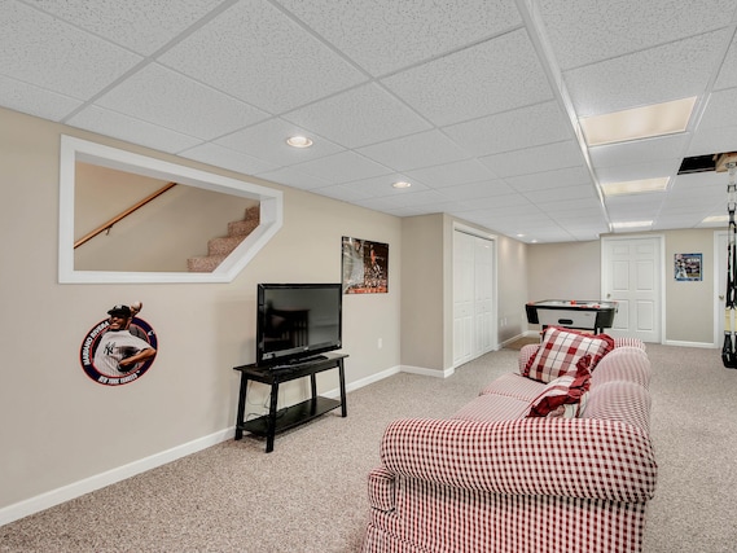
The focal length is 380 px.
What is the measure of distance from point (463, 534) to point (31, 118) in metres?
2.94

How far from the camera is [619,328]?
7.56 meters

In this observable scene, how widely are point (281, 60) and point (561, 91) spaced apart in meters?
1.32

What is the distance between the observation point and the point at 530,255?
29.6ft

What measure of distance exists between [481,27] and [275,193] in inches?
97.7

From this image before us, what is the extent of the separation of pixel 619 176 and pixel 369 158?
2.34 meters

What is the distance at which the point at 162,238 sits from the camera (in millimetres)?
4078

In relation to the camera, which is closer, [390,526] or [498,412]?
[390,526]

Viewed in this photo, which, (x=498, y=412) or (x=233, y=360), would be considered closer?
(x=498, y=412)

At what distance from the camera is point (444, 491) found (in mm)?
1353

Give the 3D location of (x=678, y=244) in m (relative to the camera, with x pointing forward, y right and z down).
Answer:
(7.03, 5.73, -0.60)

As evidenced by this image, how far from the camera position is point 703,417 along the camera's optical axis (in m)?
3.46

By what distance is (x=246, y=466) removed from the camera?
8.65ft

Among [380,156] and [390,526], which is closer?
[390,526]

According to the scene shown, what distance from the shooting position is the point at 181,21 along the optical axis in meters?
1.34

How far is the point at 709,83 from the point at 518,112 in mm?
854

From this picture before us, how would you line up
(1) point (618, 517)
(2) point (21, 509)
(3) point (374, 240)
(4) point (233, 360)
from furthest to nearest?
(3) point (374, 240)
(4) point (233, 360)
(2) point (21, 509)
(1) point (618, 517)

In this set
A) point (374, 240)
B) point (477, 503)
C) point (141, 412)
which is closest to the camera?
point (477, 503)

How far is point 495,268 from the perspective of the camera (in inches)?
265

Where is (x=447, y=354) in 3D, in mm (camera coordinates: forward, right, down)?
(5045, 1045, 1028)

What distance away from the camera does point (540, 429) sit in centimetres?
113

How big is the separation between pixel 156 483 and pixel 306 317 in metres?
1.55

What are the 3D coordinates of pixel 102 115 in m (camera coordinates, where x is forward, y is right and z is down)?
(2.13, -1.47, -0.89)
